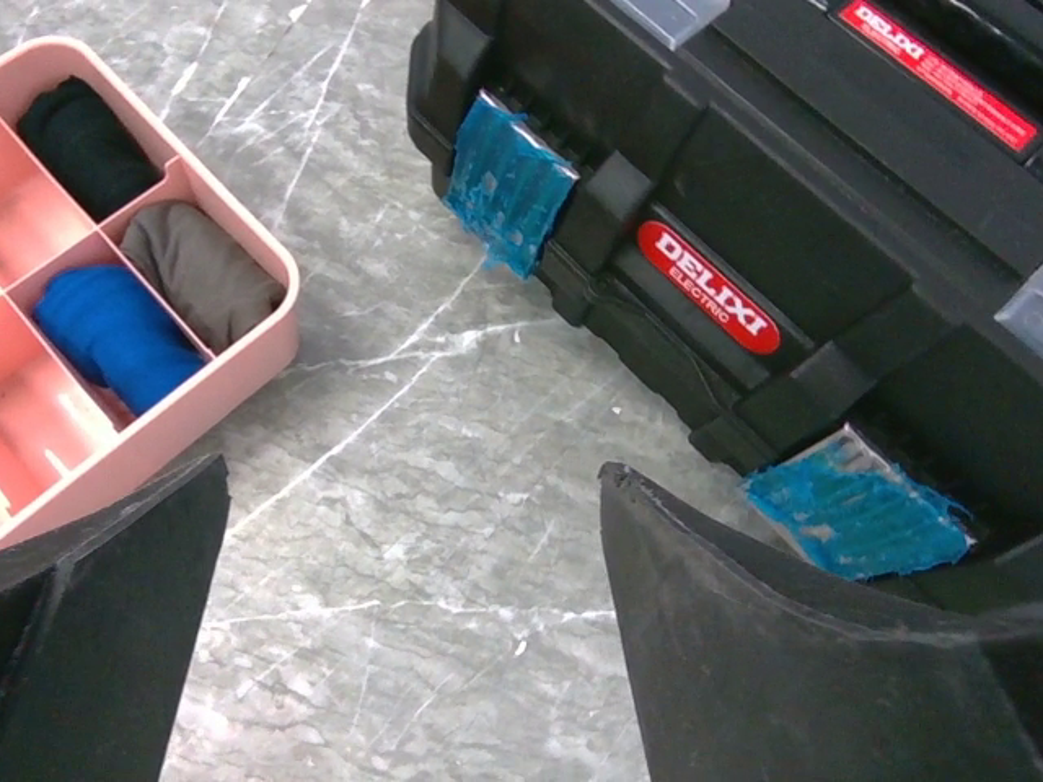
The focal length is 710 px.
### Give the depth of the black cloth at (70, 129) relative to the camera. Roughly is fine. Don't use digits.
forty-two centimetres

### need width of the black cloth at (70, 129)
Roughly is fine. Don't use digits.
five centimetres

